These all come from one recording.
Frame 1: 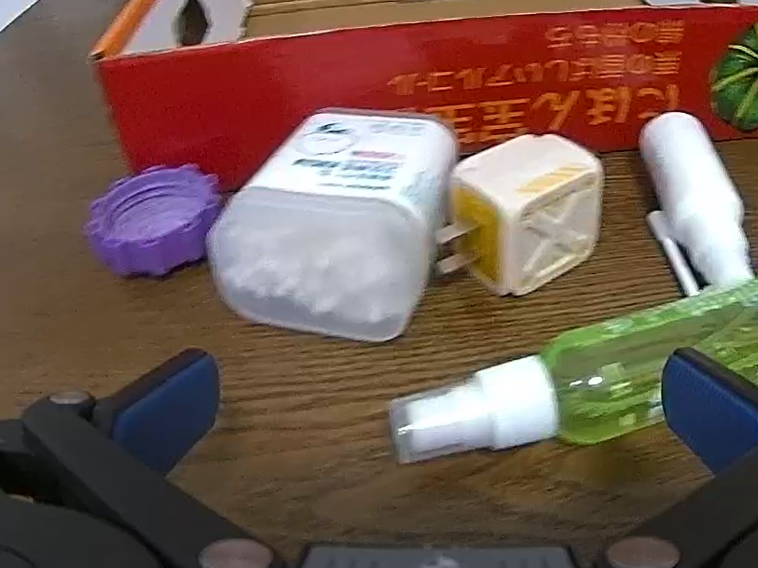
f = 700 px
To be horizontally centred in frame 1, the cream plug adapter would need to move left.
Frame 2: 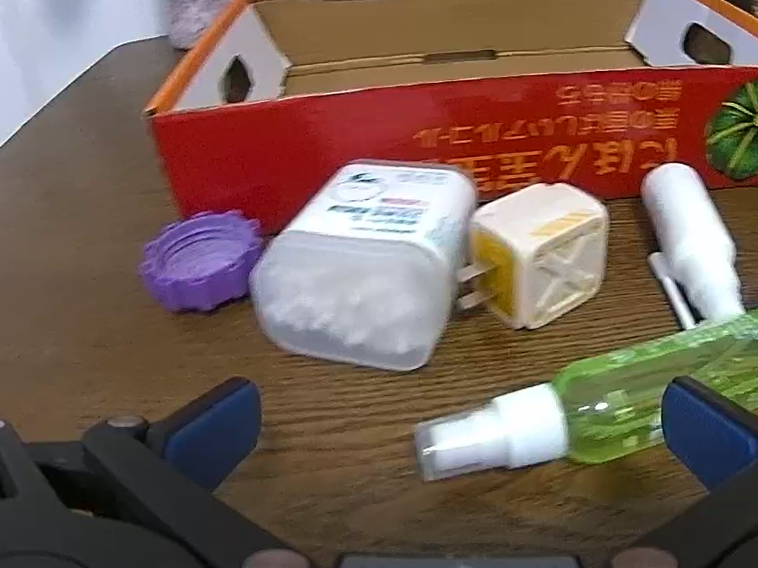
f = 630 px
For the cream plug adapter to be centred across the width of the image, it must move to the left.
